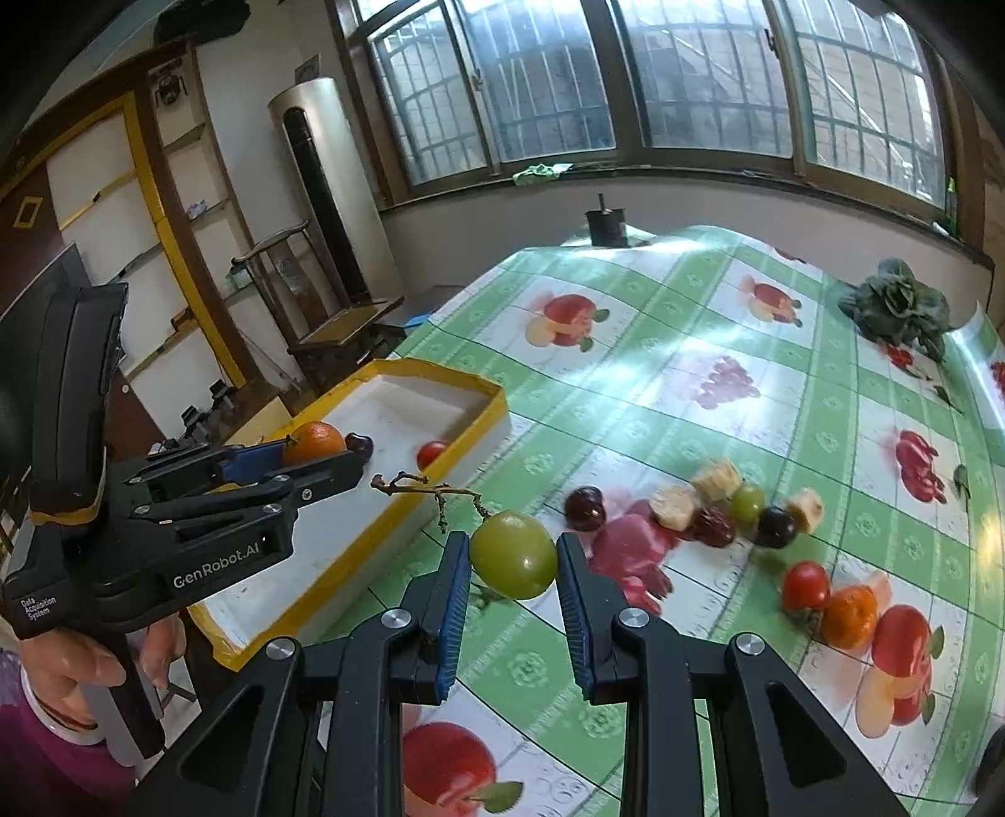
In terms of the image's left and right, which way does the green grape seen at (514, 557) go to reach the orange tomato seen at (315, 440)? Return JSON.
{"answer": "left"}
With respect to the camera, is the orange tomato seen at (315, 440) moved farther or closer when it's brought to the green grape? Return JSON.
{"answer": "closer"}
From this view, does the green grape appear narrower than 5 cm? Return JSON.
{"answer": true}
